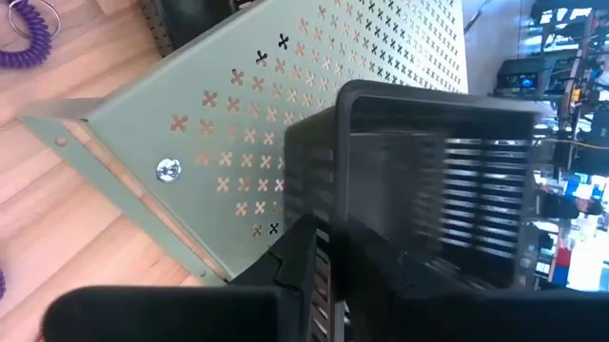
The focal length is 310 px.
Estimate how much forward motion is left before the fingertips draw even with the purple coil at (x=26, y=58). ~10.3cm
how far sideways is the purple coil at (x=26, y=58) from the tool tip left: 17.9cm
End effector frame, image vertical: up or down toward the purple coil at (x=26, y=58)? up
